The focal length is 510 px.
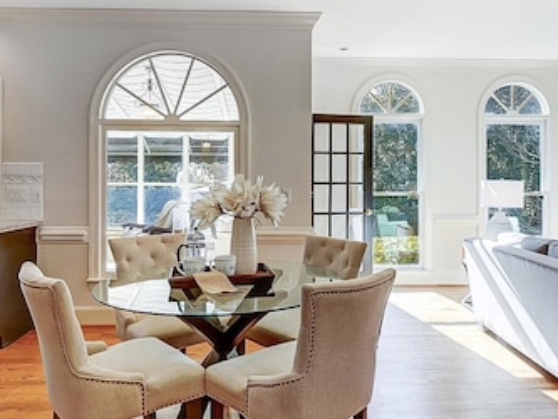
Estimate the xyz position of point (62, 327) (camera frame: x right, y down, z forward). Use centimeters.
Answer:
(-76, 41, 182)

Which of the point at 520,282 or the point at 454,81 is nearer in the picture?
the point at 520,282

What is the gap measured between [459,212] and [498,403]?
11.4 feet

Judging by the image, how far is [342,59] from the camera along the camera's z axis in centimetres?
588

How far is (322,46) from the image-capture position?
5330 millimetres

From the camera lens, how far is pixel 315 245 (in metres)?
3.14

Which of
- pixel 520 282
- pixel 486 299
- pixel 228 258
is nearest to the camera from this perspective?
pixel 228 258

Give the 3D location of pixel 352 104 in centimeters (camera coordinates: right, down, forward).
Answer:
(87, -123, 594)

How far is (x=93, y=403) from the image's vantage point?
6.08 ft

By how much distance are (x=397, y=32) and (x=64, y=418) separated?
4.27m

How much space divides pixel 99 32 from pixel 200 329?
3.10 metres

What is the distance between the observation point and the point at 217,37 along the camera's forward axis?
431 cm

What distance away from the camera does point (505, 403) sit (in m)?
2.83

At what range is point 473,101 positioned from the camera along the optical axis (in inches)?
236

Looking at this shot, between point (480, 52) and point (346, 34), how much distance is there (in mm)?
1721

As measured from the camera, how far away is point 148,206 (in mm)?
4476

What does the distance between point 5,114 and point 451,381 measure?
3.98 m

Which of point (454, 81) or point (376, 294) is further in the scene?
point (454, 81)

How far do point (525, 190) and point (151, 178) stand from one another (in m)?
4.42

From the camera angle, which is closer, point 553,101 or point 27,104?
point 27,104

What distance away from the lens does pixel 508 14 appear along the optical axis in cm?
426

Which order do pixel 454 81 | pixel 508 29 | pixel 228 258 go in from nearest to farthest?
pixel 228 258 → pixel 508 29 → pixel 454 81

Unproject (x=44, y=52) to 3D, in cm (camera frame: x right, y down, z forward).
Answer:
(-196, -132, 429)
